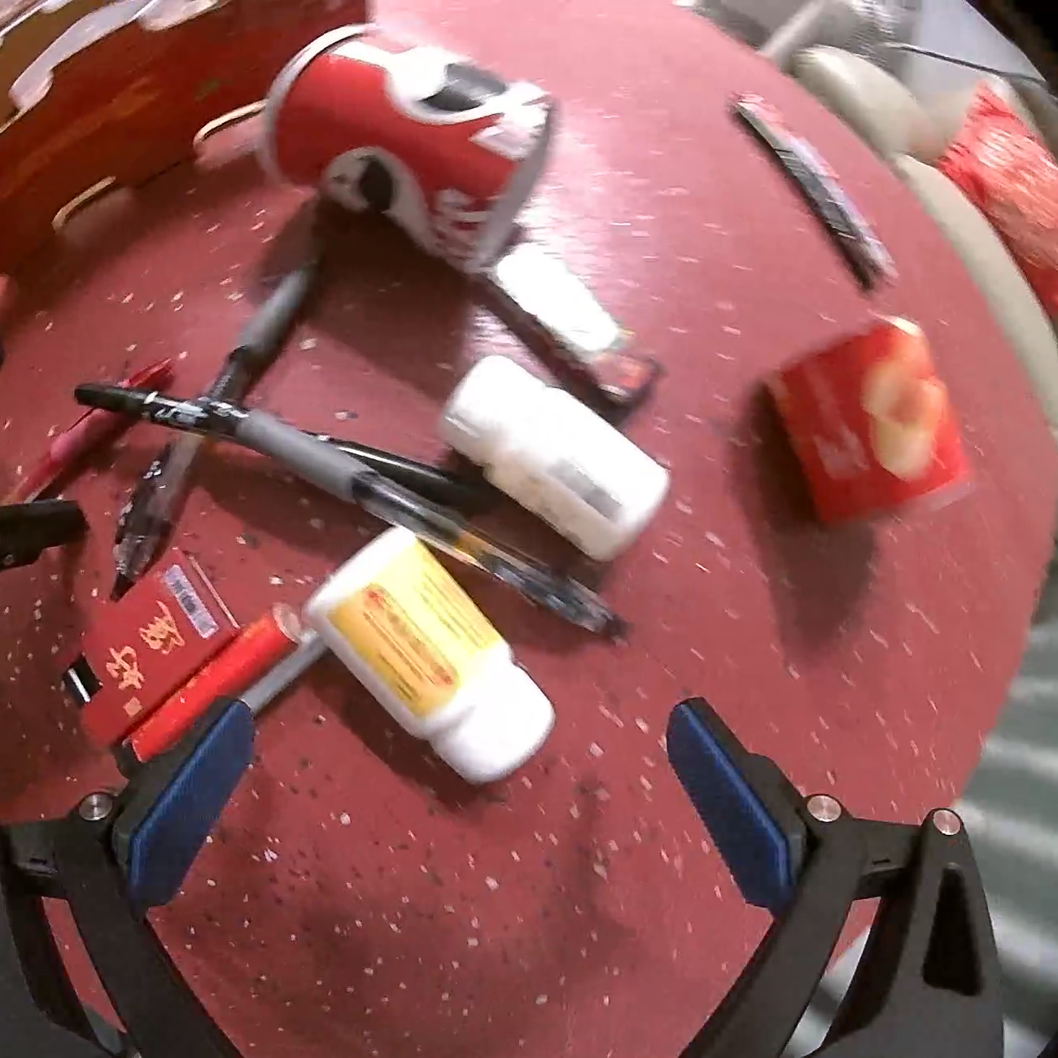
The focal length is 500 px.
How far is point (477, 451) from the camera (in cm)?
13.3
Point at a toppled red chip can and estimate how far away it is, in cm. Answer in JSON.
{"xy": [414, 139], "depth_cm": 10.0}
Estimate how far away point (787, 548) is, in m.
0.155
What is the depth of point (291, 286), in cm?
14.3
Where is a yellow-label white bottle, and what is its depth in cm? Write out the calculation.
Pixel: (430, 652)
Edge pixels: (384, 710), (485, 616)
Span in pixels = sqrt((485 - 384)^2 + (710 - 616)^2) = 138 px
Actual span ≈ 3.4 cm
Distance = focal length * actual span / span in pixels = 500 * 3.4 / 138 = 12.3 cm
